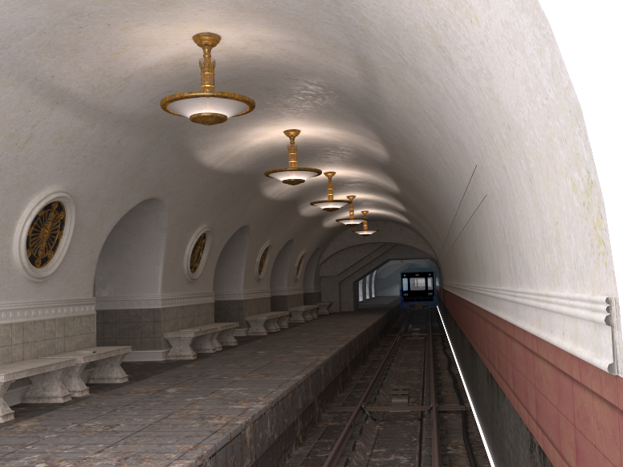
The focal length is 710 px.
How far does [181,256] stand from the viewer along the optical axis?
563 inches

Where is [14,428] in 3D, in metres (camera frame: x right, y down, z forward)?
(-2.90, 1.91, 7.03)

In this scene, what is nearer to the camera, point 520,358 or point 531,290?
point 531,290

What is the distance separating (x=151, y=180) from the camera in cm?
1138

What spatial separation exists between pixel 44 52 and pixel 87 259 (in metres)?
4.17

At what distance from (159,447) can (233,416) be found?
1.40 meters

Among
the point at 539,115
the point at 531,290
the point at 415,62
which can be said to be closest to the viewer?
the point at 539,115

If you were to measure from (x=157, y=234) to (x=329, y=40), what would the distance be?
282 inches

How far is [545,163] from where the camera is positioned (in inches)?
124

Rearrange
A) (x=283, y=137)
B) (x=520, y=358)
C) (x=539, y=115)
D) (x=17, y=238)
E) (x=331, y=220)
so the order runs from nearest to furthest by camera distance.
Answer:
(x=539, y=115), (x=520, y=358), (x=17, y=238), (x=283, y=137), (x=331, y=220)

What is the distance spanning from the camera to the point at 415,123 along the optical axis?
778 cm

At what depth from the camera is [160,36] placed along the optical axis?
7527 millimetres

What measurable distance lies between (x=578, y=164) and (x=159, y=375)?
30.5ft

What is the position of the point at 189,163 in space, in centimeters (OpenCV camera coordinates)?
(-205, -118, 1205)

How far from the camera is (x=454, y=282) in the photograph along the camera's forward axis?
16.5m

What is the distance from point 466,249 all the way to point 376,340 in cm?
1623

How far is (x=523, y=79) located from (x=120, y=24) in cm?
504

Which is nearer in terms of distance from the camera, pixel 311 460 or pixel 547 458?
pixel 547 458

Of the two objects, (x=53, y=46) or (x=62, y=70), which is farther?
(x=62, y=70)

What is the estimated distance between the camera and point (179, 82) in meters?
8.95

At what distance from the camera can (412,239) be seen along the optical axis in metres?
31.1

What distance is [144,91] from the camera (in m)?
8.82

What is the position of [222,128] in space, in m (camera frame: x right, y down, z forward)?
(-1.41, -1.67, 11.40)
